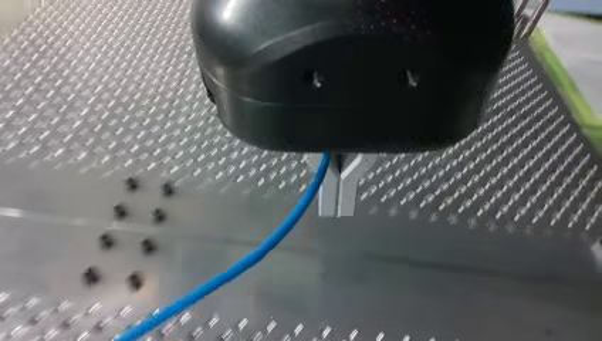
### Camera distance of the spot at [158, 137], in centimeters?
roughly 42.0 centimeters

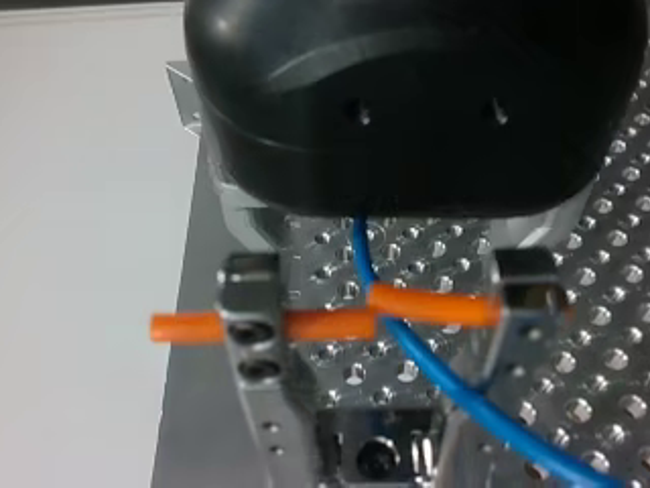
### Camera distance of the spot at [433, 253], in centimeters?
roughly 27.2 centimeters

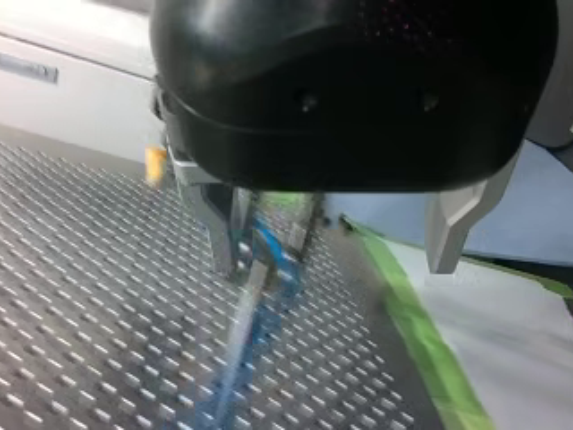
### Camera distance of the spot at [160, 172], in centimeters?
roughly 40.0 centimeters

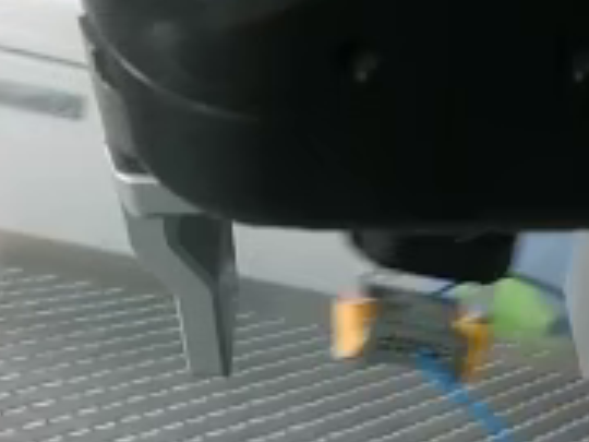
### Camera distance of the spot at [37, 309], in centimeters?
roughly 55.9 centimeters

